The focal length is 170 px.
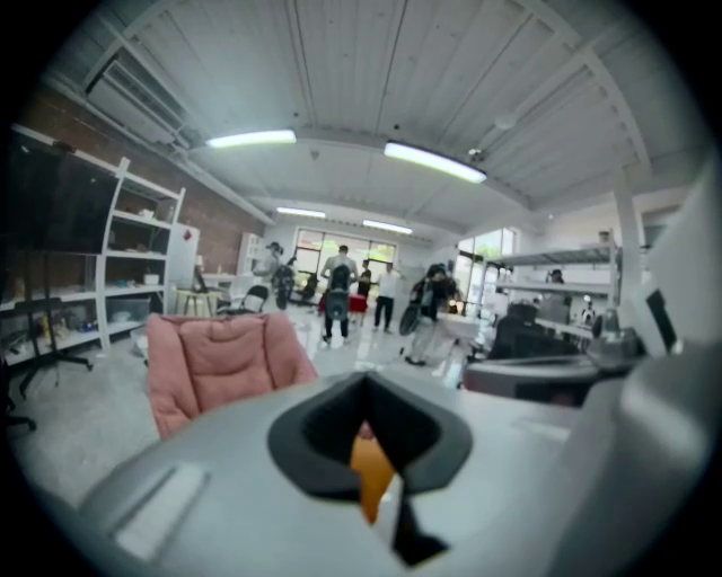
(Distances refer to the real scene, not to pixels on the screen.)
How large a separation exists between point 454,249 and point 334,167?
442.4cm

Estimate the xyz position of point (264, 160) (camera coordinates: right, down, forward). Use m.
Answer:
(-1.661, -2.199, 2.210)

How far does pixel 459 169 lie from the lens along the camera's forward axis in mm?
1464

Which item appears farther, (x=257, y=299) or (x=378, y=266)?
(x=378, y=266)

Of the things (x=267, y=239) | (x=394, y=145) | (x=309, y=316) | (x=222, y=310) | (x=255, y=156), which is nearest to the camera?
(x=394, y=145)

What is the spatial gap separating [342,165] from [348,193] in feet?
3.01

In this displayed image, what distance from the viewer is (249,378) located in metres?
0.59

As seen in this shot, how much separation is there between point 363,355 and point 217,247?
3.87 m

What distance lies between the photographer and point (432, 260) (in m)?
5.04

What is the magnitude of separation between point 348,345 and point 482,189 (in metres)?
3.36

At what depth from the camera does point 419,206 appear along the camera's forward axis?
3181 mm

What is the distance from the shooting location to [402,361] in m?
2.39

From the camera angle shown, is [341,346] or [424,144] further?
[341,346]

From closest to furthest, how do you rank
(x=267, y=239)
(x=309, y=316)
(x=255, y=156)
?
(x=255, y=156), (x=309, y=316), (x=267, y=239)

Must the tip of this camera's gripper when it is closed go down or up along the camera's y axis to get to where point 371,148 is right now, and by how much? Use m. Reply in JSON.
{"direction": "up", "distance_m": 1.705}

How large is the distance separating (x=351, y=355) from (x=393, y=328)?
194.3cm

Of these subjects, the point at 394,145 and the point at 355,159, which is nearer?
the point at 394,145

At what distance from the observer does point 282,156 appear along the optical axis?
2115 mm

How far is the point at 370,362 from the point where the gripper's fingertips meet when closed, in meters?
2.34

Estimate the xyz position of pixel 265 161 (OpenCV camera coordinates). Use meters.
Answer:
(-1.654, -2.196, 2.239)

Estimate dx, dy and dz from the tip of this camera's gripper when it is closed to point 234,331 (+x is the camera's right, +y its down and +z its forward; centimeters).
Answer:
(-54.8, 12.1, 49.1)

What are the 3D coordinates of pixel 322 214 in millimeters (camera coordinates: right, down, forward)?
(-981, -1821, 3807)

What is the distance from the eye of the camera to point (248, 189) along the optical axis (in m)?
3.20

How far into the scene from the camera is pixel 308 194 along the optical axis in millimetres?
3357

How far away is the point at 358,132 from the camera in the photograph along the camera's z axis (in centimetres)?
158.3

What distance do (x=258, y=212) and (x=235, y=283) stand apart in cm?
211.9

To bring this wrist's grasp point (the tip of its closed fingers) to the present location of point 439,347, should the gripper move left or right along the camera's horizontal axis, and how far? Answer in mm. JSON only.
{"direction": "right", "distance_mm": 1125}
